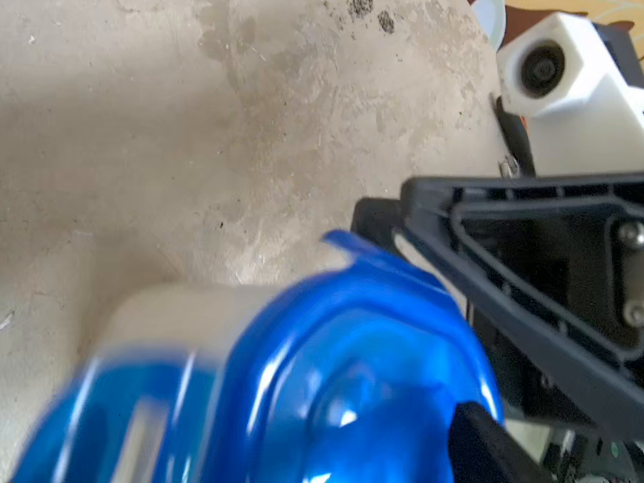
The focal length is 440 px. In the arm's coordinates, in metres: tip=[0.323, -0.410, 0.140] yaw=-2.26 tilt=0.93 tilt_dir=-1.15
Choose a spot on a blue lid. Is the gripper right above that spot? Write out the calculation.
Blue lid: at (304, 404)
Going straight down, the gripper lands at: (284, 429)
Error right in the picture: about -0.006 m, ignoring height (the point only appears right of the landing spot because of the viewpoint)
Error up in the picture: about 0.007 m
Picture right, in the arm's axes = (cos(yaw), sin(yaw)) = (cos(-2.26), sin(-2.26)) = (-0.636, -0.772)
Picture up, in the arm's axes = (-sin(yaw), cos(yaw)) = (0.772, -0.636)
Move = error right * picture right + error up * picture up = -0.006 * (-0.636, -0.772) + 0.007 * (0.772, -0.636) = (0.009, 0.000) m
Target = tip + move = (0.323, -0.410) + (0.009, 0.000) = (0.332, -0.410) m
Distance to move = sqrt(0.009^2 + 0.000^2) = 0.009 m
Lined up (within 0.02 m)? 0.009 < 0.02, so yes
